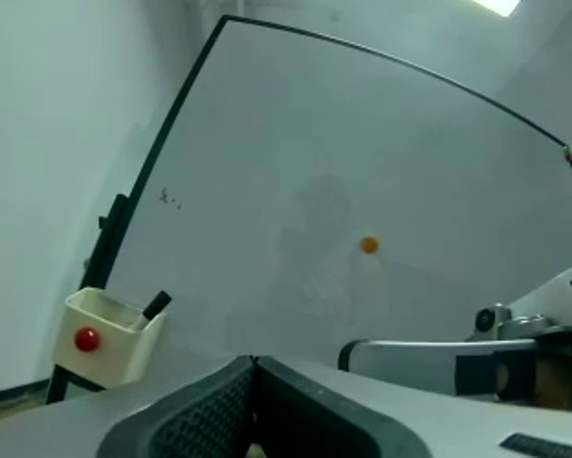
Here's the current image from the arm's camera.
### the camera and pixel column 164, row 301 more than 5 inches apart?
Yes

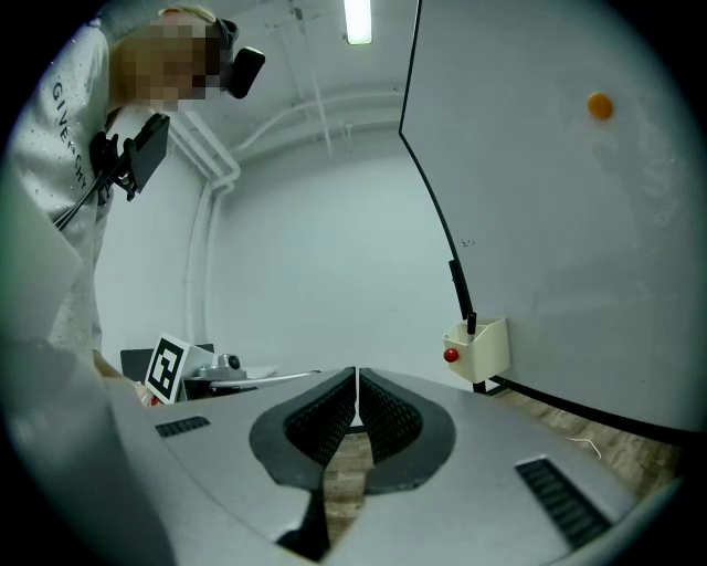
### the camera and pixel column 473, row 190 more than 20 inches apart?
No

